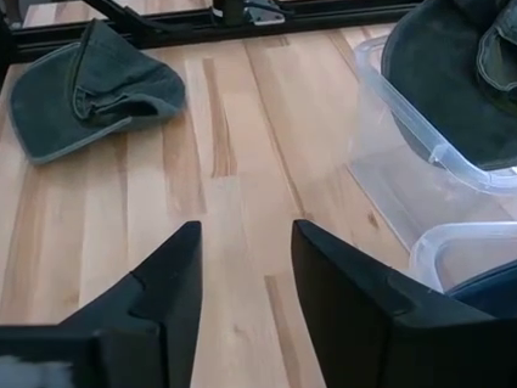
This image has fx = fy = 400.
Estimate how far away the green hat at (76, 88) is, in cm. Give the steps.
Physical size: about 21.7 cm
Edges: (9, 113), (158, 59)
Size in the image = sqrt((158 - 9)^2 + (113 - 59)^2) = 158 px
Depth = focal length * physical size / size in the image = 400 * 21.7 / 158 = 54.9 cm
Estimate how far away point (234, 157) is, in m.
0.491
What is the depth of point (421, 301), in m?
0.065
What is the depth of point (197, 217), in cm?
43.7
